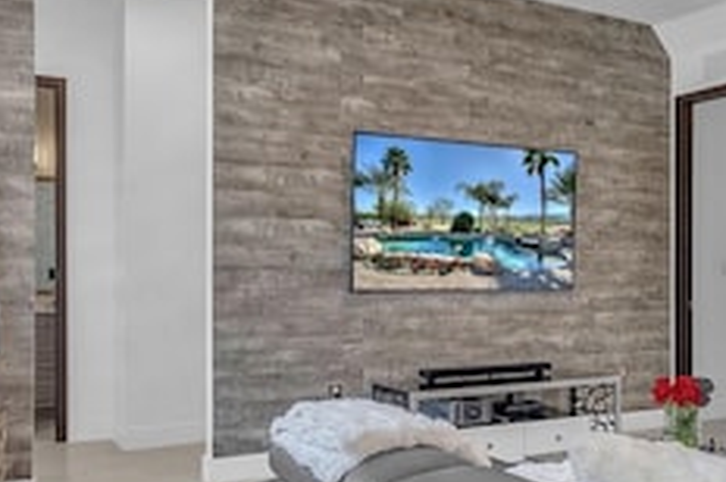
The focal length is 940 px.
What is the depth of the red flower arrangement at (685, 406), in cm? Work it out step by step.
Endpoints: (686, 374), (686, 446)
True size: about 24.5 cm
Apparent size = 446 - 374 = 72 px
Distance = focal length * true size / apparent size = 940 * 24.5 / 72 = 319.9 cm
